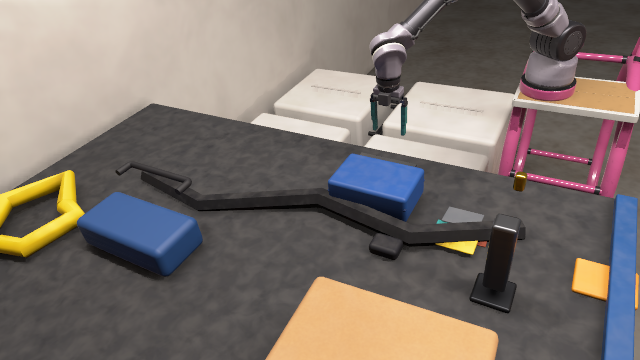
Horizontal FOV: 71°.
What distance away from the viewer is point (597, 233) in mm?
1174

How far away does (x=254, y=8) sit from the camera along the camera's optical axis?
2.632m

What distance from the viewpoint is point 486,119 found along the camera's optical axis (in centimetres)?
244.8

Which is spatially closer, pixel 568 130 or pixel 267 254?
pixel 267 254

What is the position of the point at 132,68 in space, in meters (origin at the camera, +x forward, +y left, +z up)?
(2.002, 0.831, 0.494)

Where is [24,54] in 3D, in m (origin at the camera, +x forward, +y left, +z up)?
(1.602, 1.047, 0.445)

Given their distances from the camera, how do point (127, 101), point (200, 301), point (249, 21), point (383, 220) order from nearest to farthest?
point (200, 301)
point (383, 220)
point (127, 101)
point (249, 21)

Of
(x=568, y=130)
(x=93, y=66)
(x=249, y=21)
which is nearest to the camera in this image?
(x=93, y=66)

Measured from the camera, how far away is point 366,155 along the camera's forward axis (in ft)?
4.527

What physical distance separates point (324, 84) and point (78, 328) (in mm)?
2237

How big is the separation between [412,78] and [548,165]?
5.190 ft

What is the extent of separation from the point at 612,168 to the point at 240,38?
6.388 feet

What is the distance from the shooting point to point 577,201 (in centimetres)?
127.6

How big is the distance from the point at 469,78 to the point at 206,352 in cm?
357.2

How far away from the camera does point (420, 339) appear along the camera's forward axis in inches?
30.86

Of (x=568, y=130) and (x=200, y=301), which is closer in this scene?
(x=200, y=301)

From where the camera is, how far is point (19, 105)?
5.331 feet

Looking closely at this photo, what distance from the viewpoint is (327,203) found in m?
1.317

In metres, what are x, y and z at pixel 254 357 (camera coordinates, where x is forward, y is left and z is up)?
(0.990, 0.144, -0.389)

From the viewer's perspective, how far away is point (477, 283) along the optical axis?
106.8 centimetres

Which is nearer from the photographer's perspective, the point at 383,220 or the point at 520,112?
the point at 383,220

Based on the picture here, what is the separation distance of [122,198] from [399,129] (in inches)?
62.39

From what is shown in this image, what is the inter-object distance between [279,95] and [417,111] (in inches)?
38.20
